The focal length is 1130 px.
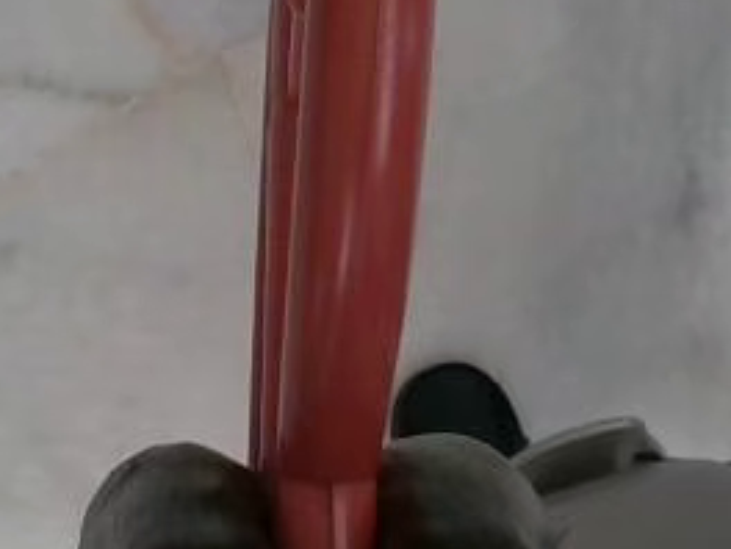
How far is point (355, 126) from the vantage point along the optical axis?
2.95 inches

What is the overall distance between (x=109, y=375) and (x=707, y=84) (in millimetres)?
365

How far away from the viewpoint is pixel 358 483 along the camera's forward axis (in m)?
0.077

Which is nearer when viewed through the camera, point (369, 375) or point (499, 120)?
point (369, 375)

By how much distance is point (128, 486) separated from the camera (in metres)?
0.080

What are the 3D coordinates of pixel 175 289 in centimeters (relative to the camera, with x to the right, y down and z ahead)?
(-10.8, 0.9, 63.5)

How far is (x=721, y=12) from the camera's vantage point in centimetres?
65.8

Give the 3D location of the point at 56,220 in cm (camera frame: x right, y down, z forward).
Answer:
(-17.5, -3.1, 63.2)

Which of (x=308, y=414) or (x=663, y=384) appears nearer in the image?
(x=308, y=414)

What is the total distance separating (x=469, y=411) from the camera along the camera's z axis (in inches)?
24.61

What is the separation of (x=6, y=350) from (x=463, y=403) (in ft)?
0.852

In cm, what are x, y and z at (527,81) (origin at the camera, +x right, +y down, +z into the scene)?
(8.5, -10.3, 64.8)

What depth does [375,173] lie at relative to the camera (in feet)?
0.248

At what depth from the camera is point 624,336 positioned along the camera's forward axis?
0.645m

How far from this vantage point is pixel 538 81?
64.8 cm

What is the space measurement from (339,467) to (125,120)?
584 millimetres

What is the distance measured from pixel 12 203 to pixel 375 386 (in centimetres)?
59.1

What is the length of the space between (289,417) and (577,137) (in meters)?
0.589

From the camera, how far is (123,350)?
0.632 meters

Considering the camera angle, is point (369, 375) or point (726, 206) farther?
point (726, 206)

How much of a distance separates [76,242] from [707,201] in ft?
1.145
